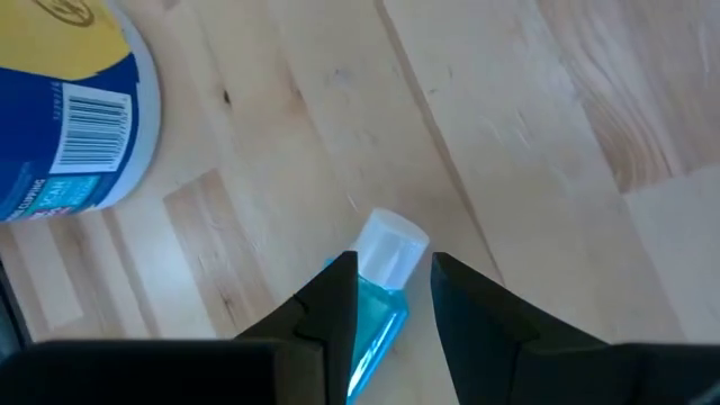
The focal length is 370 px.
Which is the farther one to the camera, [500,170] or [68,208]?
[68,208]

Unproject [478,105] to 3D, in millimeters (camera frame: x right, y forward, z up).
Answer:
(41, 126, 34)

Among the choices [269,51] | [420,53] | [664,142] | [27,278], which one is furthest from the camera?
[27,278]

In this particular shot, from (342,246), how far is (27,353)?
0.117 meters

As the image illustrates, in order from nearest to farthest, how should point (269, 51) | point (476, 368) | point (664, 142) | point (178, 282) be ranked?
point (476, 368) → point (664, 142) → point (269, 51) → point (178, 282)

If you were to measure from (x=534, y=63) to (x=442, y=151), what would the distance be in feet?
0.133

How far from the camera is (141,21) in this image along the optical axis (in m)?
0.175

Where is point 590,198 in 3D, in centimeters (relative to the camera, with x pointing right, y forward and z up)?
(7.4, 11.7, 0.2)

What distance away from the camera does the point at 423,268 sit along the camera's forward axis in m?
0.138

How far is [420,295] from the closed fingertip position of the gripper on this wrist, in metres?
0.037

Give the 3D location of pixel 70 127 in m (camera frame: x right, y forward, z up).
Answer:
(-0.106, 0.132, 0.028)

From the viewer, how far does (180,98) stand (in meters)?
0.171

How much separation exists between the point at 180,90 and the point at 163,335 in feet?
0.414

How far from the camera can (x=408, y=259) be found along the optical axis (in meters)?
0.127

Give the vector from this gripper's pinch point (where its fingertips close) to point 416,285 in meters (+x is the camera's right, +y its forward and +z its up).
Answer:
(0.011, 0.031, -0.013)

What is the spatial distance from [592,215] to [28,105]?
0.187 meters

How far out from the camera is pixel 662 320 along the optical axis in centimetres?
11.3

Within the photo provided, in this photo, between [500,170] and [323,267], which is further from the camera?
[323,267]

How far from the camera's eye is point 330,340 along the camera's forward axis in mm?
61

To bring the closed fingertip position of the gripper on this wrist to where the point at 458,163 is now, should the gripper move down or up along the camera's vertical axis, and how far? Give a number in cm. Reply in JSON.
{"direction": "up", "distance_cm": 3.3}

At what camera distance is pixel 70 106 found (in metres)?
0.131

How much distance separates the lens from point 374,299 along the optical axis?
0.123 metres

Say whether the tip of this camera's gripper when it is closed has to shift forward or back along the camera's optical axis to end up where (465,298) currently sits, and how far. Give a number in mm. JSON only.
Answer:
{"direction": "back", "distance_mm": 31}

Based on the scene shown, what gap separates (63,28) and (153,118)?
4.3cm

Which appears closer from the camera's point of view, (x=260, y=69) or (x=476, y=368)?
(x=476, y=368)

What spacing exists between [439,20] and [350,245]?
8.9cm

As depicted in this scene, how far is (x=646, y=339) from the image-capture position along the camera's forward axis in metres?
0.115
